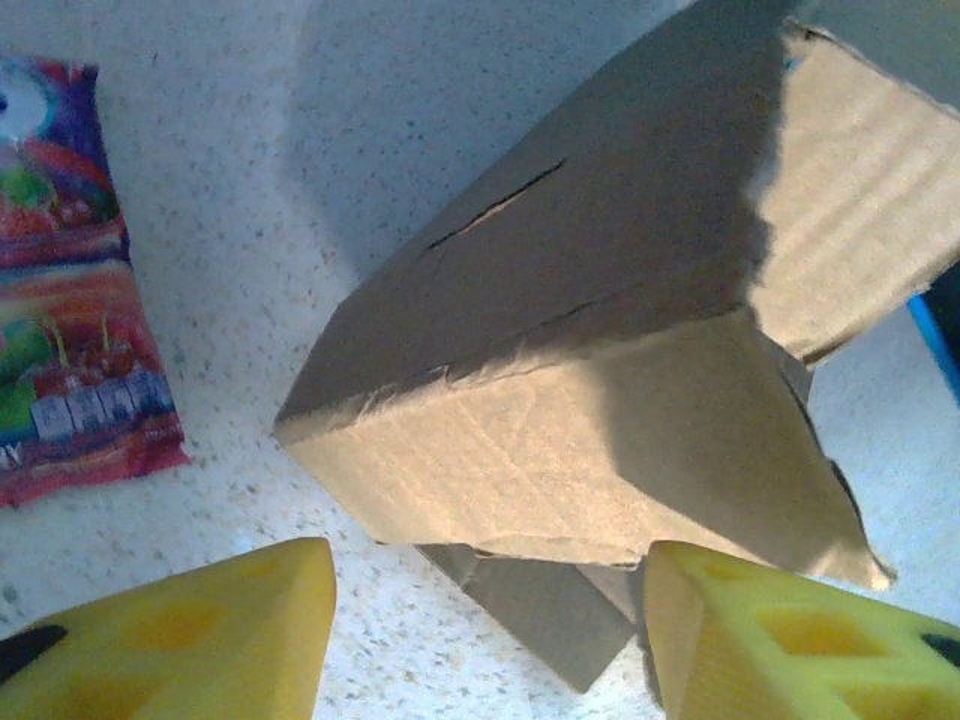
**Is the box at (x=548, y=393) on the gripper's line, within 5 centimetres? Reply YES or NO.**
YES

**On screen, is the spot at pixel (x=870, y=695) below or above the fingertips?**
The spot at pixel (x=870, y=695) appears below the fingertips in the shot.

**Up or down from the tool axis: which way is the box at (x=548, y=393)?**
It's up in the gripper's frame.

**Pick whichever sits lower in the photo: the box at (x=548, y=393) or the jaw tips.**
In the photo, the jaw tips appear lower than the box at (x=548, y=393).

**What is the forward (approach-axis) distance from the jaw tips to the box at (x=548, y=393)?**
Something like 0.8 inches.

